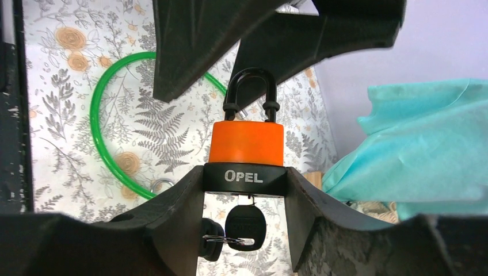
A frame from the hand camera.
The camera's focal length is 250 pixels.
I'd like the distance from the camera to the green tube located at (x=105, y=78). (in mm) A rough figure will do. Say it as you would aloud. Three hundred ninety-seven millimetres
